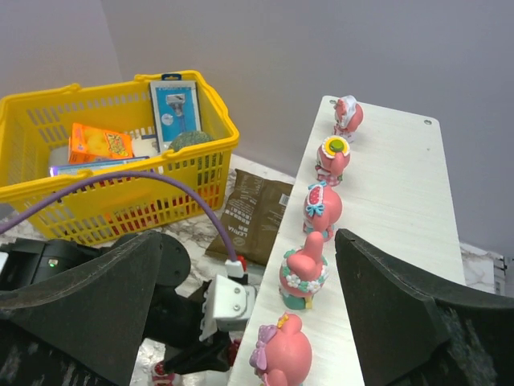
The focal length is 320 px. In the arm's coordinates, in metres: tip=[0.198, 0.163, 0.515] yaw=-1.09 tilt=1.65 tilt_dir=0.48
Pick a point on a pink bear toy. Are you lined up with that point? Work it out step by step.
Pink bear toy: pixel (281, 359)
Spot straight below the gripper: (239, 352)
Gap right in the image ≈ 0.028 m
Gap up in the image ≈ -0.022 m
Image right, in the arm's axes = (cos(yaw), sin(yaw)) = (cos(-1.09), sin(-1.09)) = (0.462, -0.887)
Image up, in the arm's axes = (-sin(yaw), cos(yaw)) = (0.887, 0.462)
Move = gap right * image right + gap up * image up = 0.028 * (0.462, -0.887) + (-0.022) * (0.887, 0.462) = (-0.007, -0.035) m
Target = tip + move = (0.198, 0.163) + (-0.007, -0.035) = (0.191, 0.128) m
Distance to move = sqrt((-0.007)^2 + (-0.035)^2) = 0.036 m
Lined up (within 0.02 m)? 0.036 >= 0.02, so no
